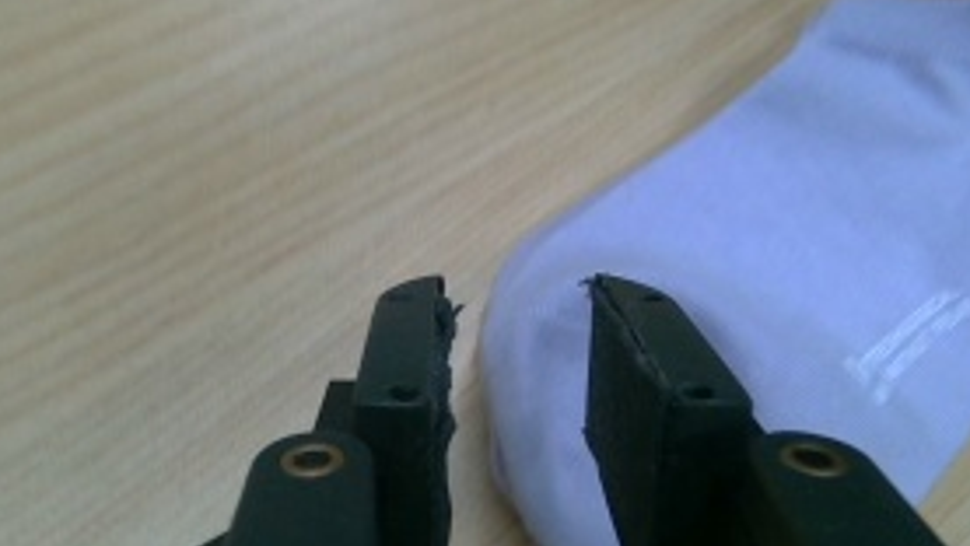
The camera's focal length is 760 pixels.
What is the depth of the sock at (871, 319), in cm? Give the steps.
Real size: about 8.5 cm
Edges: (718, 121), (965, 440)
Size in the image = sqrt((965 - 718)^2 + (440 - 121)^2) = 403 px
Depth = focal length * real size / size in the image = 760 * 8.5 / 403 = 16.0 cm
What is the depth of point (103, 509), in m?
0.128
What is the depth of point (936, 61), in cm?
18.8
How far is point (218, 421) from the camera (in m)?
0.137
